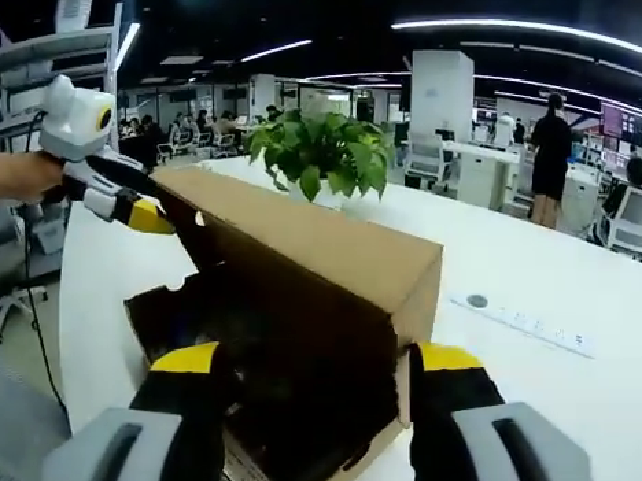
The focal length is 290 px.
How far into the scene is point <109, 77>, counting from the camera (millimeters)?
About 1489 millimeters from the camera.
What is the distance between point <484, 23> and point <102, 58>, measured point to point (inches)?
Just about 191.3 inches.
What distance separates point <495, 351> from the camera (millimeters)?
337 millimeters.
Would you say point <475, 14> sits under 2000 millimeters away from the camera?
no
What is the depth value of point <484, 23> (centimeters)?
Maybe 263.5 centimeters.
